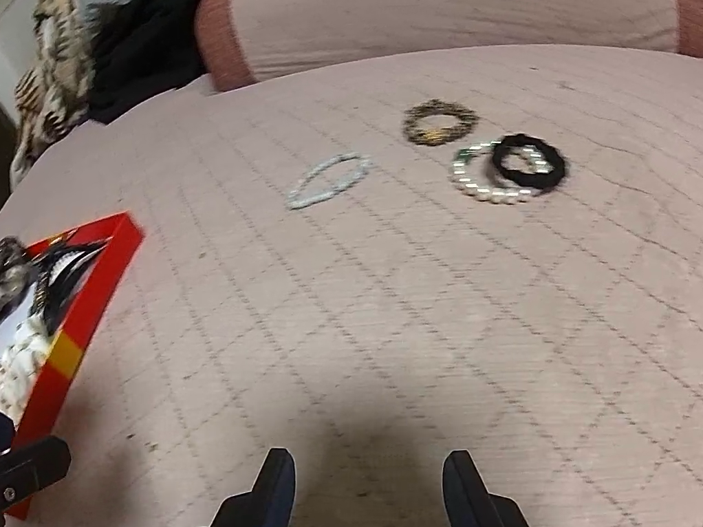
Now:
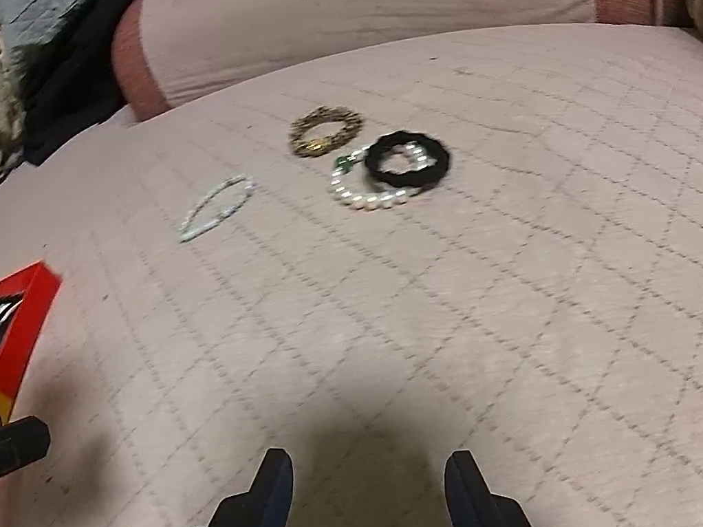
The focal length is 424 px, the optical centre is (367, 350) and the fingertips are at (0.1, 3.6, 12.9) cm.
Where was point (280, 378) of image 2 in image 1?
[414, 351]
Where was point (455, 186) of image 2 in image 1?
[571, 193]
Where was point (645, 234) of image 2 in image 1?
out of view
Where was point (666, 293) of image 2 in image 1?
out of view
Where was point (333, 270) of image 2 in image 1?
[464, 255]
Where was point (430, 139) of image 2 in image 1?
[547, 145]
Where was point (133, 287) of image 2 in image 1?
[237, 248]
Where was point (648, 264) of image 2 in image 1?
out of view
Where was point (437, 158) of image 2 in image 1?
[554, 165]
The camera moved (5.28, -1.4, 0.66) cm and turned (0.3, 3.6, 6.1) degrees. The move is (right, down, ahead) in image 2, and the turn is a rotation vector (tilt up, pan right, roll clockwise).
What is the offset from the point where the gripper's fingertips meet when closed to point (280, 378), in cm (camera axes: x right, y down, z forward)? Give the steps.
Match in image 1: (414, 351)
Lens distortion: small
Without the rotation = (414, 351) rotated by (-0.3, -3.6, -6.1) degrees = (387, 350)
Disparity in x = 387 - 280 = 107 px
Pixels from centre = 387 - 367 = 20 px
Depth = (focal length * move right - pixels from centre * move ahead) / disparity = (424 * 5.28 - 20 * 0.66) / 107 = (2238.72 - 13.2) / 107 = 2225.52 / 107 = 20.8 cm
Right of the camera = (x - centre x) * depth / focal length = (280 - 367) * 20.8 / 424 = -4.3 cm
Down from the camera = (y - centre y) * depth / focal length = (378 - 350) * 20.8 / 424 = 1.4 cm
From the fingertips = (right, down, depth) - fingertips = (-4.3, 1.4, 20.8) - (0.1, 3.6, 12.9) = (-4.4, -2.2, 7.9) cm
If I closed now, would that point be between the fingertips? no
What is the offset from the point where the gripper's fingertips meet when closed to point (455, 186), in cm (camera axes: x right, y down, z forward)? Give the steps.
Match in image 1: (571, 193)
Lens distortion: too large to triangulate
Estimated depth ~ 23.8 cm
Right of the camera ~ 5.3 cm
Down from the camera ~ -9.9 cm
From the fingertips = (right, down, depth) - fingertips = (5.3, -9.9, 23.8) - (0.1, 3.6, 12.9) = (5.2, -13.5, 10.9) cm
If I closed now, would that point be between the fingertips? no
